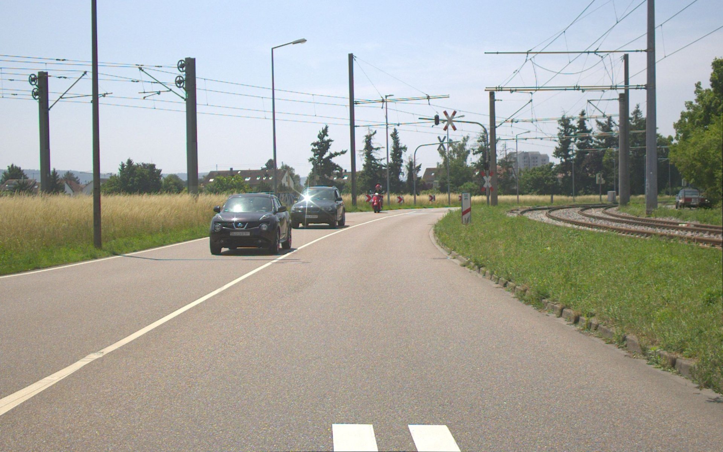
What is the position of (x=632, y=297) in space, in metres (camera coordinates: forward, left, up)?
(15.67, -3.32, -0.92)

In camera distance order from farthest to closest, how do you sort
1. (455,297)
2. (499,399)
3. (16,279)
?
(16,279)
(455,297)
(499,399)

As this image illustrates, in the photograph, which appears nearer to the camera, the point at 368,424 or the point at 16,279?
the point at 368,424

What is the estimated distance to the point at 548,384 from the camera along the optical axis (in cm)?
1104

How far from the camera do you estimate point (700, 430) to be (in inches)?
355

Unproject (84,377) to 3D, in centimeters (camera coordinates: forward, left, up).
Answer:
(1124, 239, -135)

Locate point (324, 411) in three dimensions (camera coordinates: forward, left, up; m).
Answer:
(9.42, 0.25, -1.38)

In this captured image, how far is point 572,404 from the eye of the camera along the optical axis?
397 inches

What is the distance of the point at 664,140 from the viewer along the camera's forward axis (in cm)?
5903

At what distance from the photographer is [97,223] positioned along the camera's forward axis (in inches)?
1460

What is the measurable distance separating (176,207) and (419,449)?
41600 millimetres

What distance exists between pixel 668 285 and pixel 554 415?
21.3ft

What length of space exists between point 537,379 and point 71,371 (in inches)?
164

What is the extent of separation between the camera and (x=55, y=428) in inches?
344

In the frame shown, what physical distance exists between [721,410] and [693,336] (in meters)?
2.28

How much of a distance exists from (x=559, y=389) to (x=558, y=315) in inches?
261

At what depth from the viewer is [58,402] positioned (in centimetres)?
973

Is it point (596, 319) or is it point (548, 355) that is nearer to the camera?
point (548, 355)

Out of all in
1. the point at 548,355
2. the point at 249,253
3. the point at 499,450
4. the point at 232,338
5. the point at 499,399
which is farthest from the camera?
the point at 249,253

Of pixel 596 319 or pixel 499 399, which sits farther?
pixel 596 319

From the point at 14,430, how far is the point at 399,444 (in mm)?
2587

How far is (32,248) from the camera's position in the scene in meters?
32.0

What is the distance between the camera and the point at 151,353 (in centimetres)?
1300
